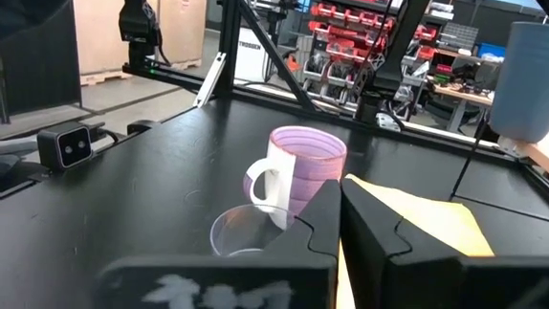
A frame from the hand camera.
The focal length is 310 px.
Q1. How far forward is the lilac mug, measured from the fingertips along where the gripper points in metres? Number only.
A1. 0.183

Q2. Could you work out how far sideways the hand needs to shift to line up with the lilac mug in metres?
A2. left 0.016

